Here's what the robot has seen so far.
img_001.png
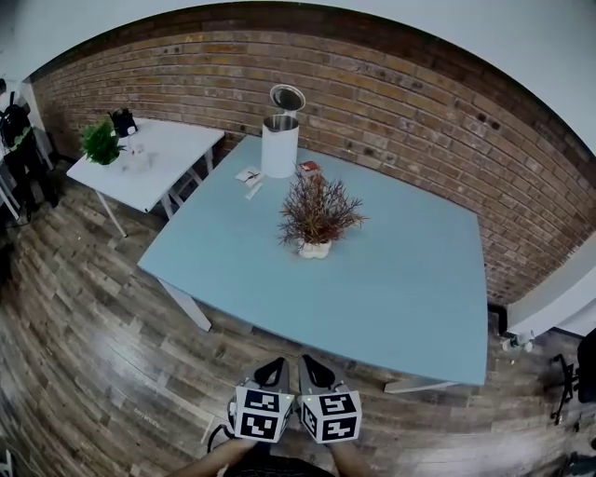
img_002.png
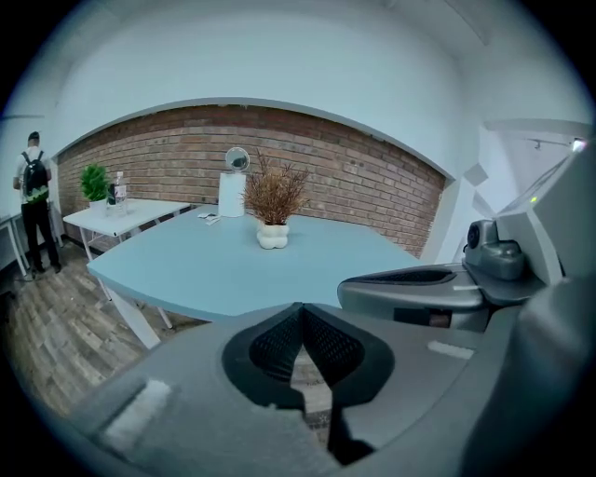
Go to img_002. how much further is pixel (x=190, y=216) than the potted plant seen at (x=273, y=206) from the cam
By about 19.3 cm.
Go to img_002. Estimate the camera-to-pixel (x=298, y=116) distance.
Its depth is about 72.3 cm.
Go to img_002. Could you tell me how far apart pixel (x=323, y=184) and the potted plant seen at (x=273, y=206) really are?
About 63.9 cm.
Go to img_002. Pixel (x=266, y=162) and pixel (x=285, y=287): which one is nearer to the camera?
I'd say pixel (x=285, y=287).
